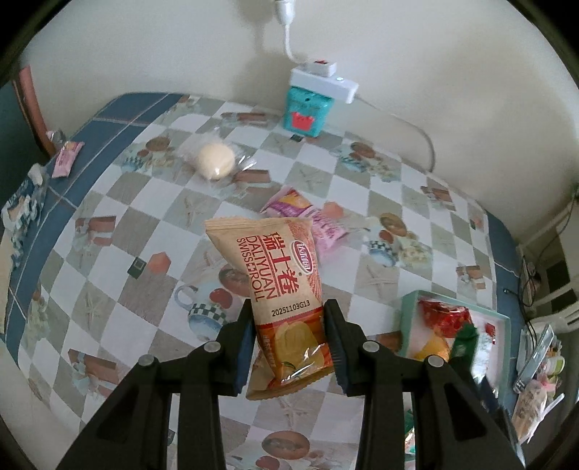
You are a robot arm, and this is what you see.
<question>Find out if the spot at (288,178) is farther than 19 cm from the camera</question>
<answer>Yes.</answer>
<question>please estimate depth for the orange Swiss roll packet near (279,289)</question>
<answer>10.2 cm.</answer>
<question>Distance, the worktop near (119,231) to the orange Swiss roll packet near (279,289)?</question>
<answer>27.3 cm.</answer>
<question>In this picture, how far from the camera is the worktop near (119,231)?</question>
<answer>24.4 cm.</answer>
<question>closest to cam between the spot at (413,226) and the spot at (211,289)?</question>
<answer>The spot at (211,289).</answer>
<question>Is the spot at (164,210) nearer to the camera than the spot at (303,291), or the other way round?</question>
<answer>The spot at (303,291).</answer>
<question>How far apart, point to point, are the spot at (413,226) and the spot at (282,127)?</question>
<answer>30.4 cm.</answer>
